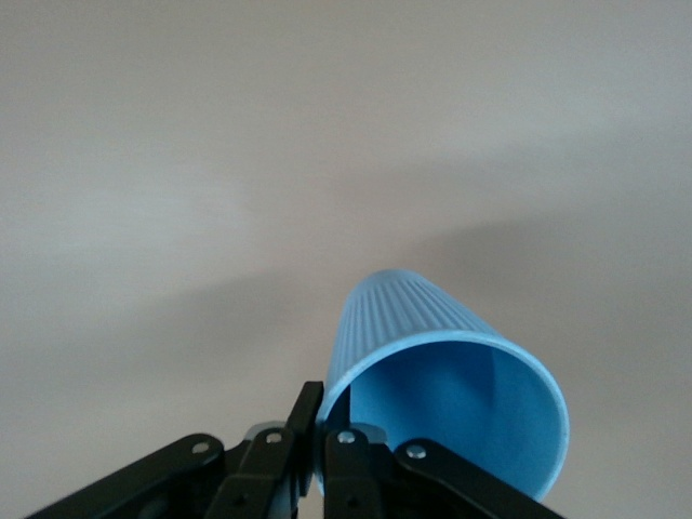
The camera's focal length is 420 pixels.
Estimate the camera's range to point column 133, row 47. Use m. around 0.345 m
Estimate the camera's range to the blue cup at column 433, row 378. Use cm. around 22.4 cm
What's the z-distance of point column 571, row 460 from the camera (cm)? around 43.6 cm
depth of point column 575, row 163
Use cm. around 38.8 cm
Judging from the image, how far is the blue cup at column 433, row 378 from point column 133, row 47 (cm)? around 35.1 cm
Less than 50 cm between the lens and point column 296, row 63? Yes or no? yes
